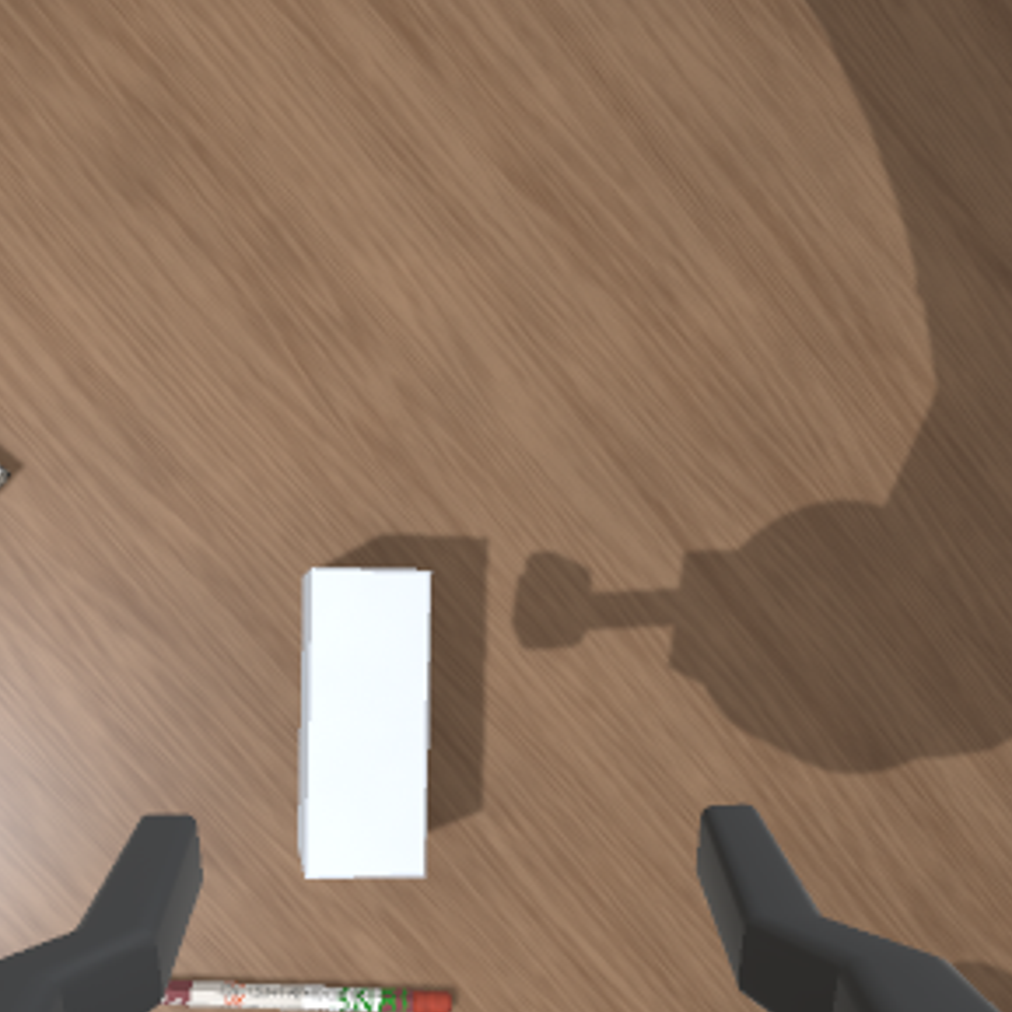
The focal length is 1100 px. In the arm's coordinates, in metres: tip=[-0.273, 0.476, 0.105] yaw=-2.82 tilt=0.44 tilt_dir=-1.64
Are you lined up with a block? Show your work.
Block: pixel (365, 723)
Going straight down, the gripper lands at: (355, 746)
Error right in the picture ≈ 0.003 m
Error up in the picture ≈ 0.006 m
Picture right, in the arm's axes = (cos(yaw), sin(yaw)) = (cos(-2.82), sin(-2.82)) = (-0.949, -0.316)
Picture up, in the arm's axes = (-sin(yaw), cos(yaw)) = (0.316, -0.949)
Move = error right * picture right + error up * picture up = 0.003 * (-0.949, -0.316) + 0.006 * (0.316, -0.949) = (-0.001, -0.007) m
New position = tip + move = (-0.273, 0.476) + (-0.001, -0.007) = (-0.274, 0.469) m
Length of the move = sqrt((-0.001)^2 + (-0.007)^2) = 0.007 m
Lined up (within 0.02 m)? 0.007 < 0.02, so yes
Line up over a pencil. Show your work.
Pencil: pixel (306, 999)
Going straight down, the gripper lands at: (355, 746)
Error right in the picture ≈ -0.012 m
Error up in the picture ≈ -0.081 m
Picture right, in the arm's axes = (cos(yaw), sin(yaw)) = (cos(-2.82), sin(-2.82)) = (-0.949, -0.316)
Picture up, in the arm's axes = (-sin(yaw), cos(yaw)) = (0.316, -0.949)
Move = error right * picture right + error up * picture up = -0.012 * (-0.949, -0.316) + (-0.081) * (0.316, -0.949) = (-0.014, 0.081) m
New position = tip + move = (-0.273, 0.476) + (-0.014, 0.081) = (-0.287, 0.557) m
Length of the move = sqrt((-0.014)^2 + 0.081^2) = 0.082 m
Lined up before moving (within 0.02 m)? 0.082 >= 0.02, so no
